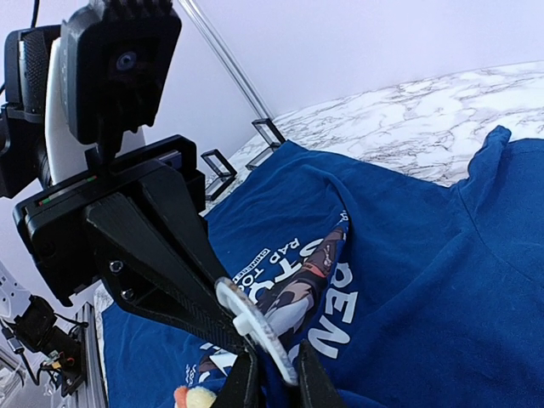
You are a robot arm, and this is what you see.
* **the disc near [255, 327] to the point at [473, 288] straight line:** 15.0 cm
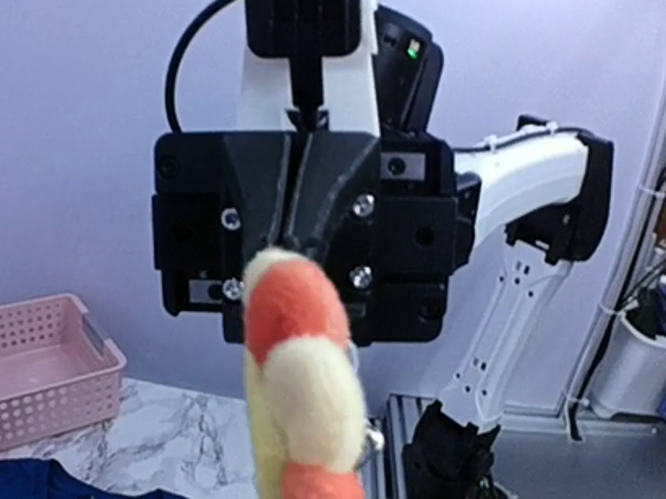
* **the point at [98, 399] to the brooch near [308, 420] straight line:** 63.6 cm
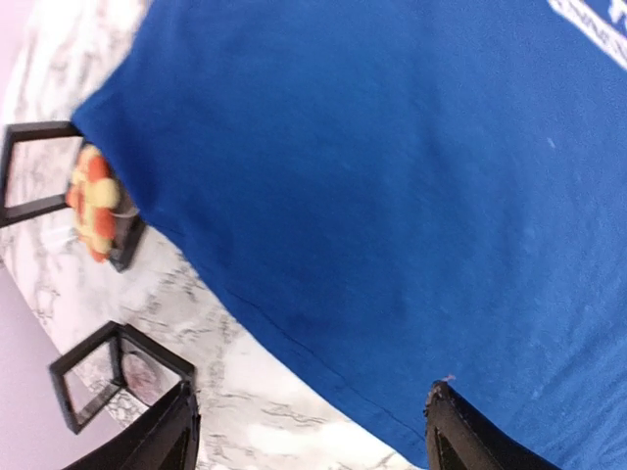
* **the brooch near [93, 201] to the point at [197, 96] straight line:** 8.3 cm
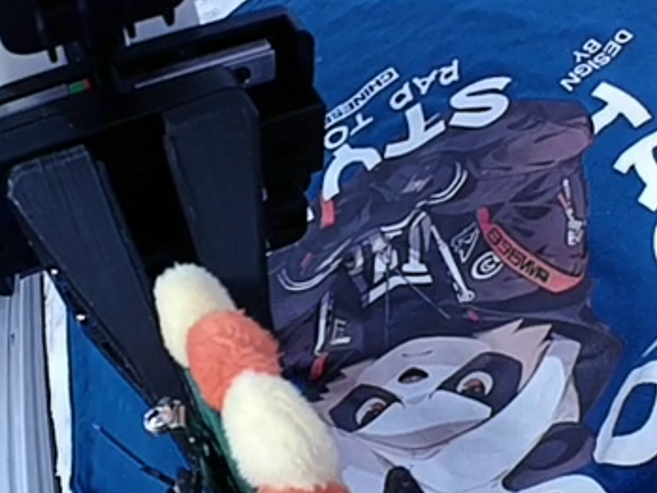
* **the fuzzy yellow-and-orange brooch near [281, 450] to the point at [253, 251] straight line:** 5.2 cm
